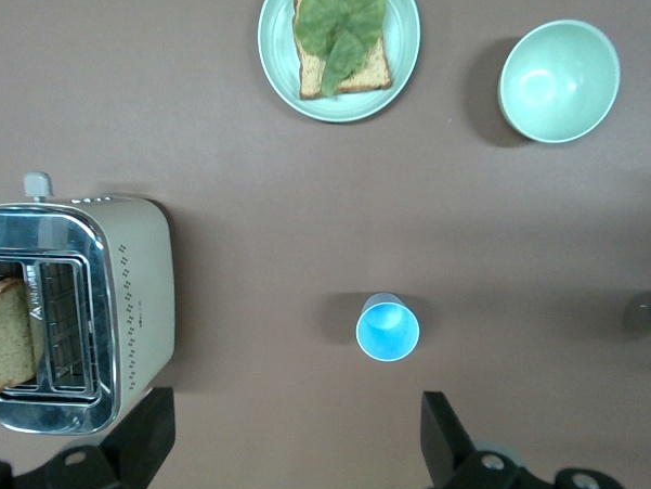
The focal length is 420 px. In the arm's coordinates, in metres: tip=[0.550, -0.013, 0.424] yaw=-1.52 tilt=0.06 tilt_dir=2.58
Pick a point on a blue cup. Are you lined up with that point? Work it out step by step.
Blue cup: pixel (388, 331)
Going straight down, the gripper lands at: (329, 256)
Offset right in the picture ≈ 0.080 m
Offset up in the picture ≈ -0.103 m
Picture right, in the arm's axes = (cos(yaw), sin(yaw)) = (cos(-1.52), sin(-1.52)) = (0.051, -0.999)
Picture up, in the arm's axes = (-sin(yaw), cos(yaw)) = (0.999, 0.051)
Move = offset right × picture right + offset up × picture up = 0.080 × (0.051, -0.999) + (-0.103) × (0.999, 0.051) = (-0.099, -0.085) m
Goal = tip + move = (0.550, -0.013) + (-0.099, -0.085) = (0.451, -0.098) m
Distance to move = √((-0.099)² + (-0.085)²) = 0.130 m
Lined up (within 0.02 m)? 0.130 ≥ 0.02, so no
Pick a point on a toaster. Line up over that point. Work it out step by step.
Toaster: pixel (91, 258)
Going straight down, the gripper lands at: (329, 256)
Offset right in the picture ≈ -0.235 m
Offset up in the picture ≈ 0.026 m
Picture right, in the arm's axes = (cos(yaw), sin(yaw)) = (cos(-1.52), sin(-1.52)) = (0.051, -0.999)
Picture up, in the arm's axes = (-sin(yaw), cos(yaw)) = (0.999, 0.051)
Move = offset right × picture right + offset up × picture up = -0.235 × (0.051, -0.999) + 0.026 × (0.999, 0.051) = (0.014, 0.236) m
Goal = tip + move = (0.550, -0.013) + (0.014, 0.236) = (0.564, 0.223) m
Distance to move = √(0.014² + 0.236²) = 0.236 m
Lined up to begin with (within 0.02 m)? 0.236 ≥ 0.02, so no
